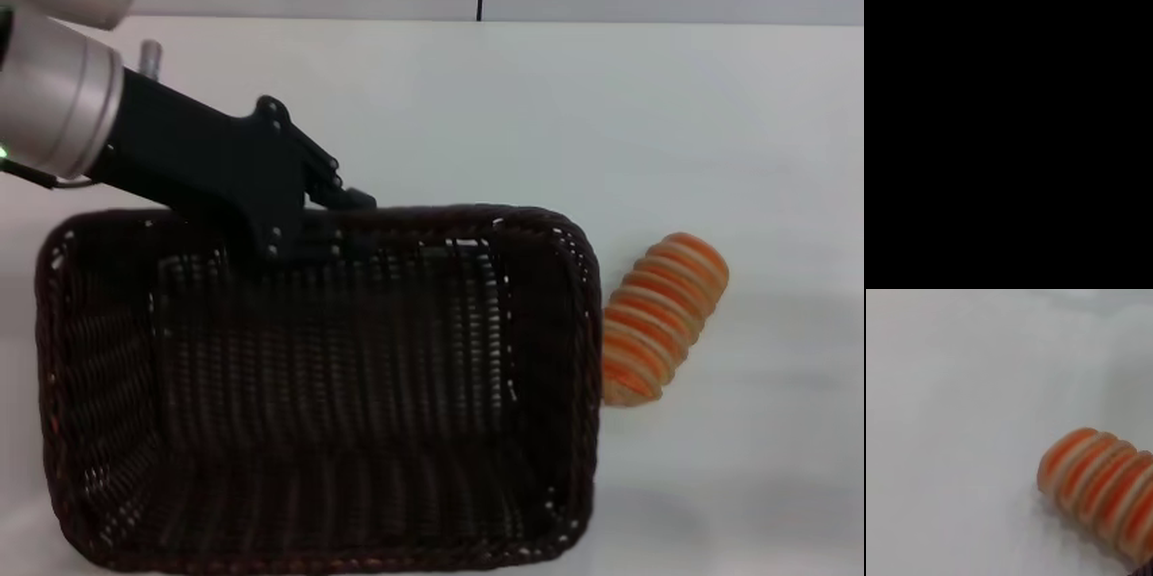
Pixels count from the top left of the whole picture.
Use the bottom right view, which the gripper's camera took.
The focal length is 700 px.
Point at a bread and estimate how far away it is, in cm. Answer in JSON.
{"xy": [1115, 492], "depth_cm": 45.6}
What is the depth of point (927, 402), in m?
0.624
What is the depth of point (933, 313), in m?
0.726
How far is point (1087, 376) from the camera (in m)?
0.627
